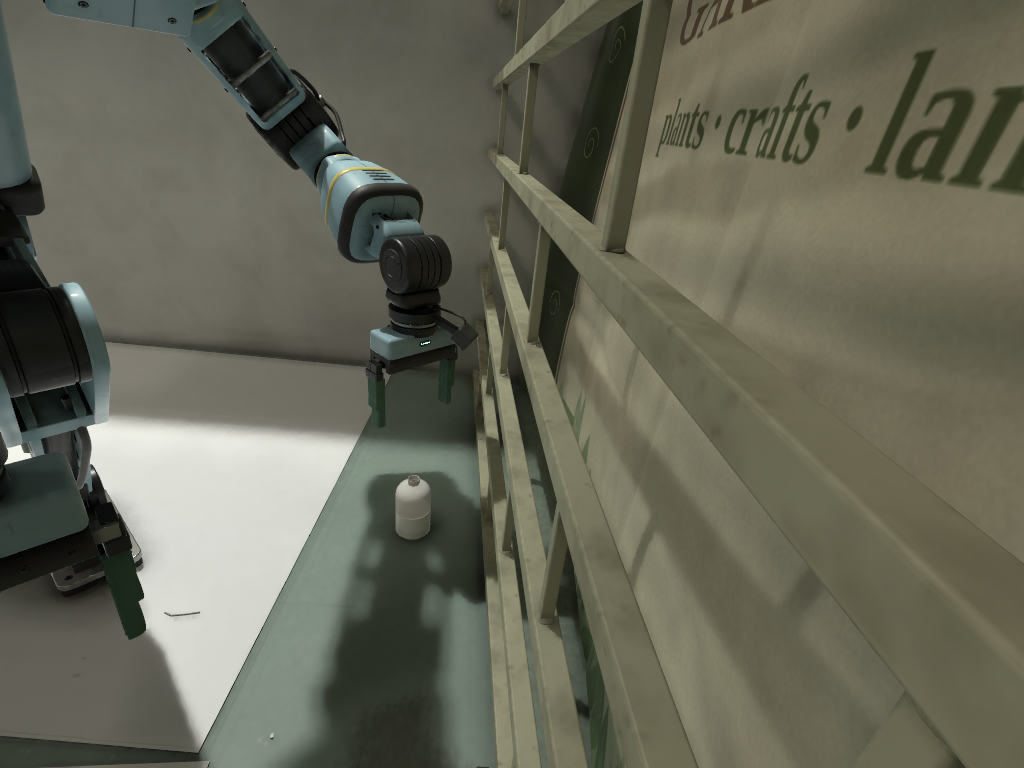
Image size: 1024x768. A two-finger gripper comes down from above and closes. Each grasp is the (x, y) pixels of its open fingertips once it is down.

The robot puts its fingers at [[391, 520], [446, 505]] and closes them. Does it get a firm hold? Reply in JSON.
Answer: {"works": false, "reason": "misses"}

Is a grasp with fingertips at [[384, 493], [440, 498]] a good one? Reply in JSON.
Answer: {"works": true}

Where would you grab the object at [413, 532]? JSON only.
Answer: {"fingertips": [[388, 497], [436, 501]]}

